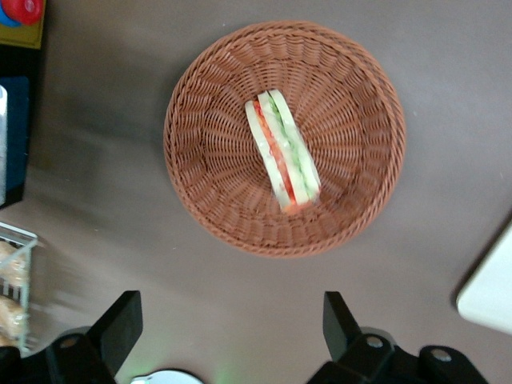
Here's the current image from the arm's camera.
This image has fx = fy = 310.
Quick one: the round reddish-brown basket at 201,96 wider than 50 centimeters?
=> No.
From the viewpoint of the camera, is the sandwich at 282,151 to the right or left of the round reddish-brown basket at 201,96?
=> Right.
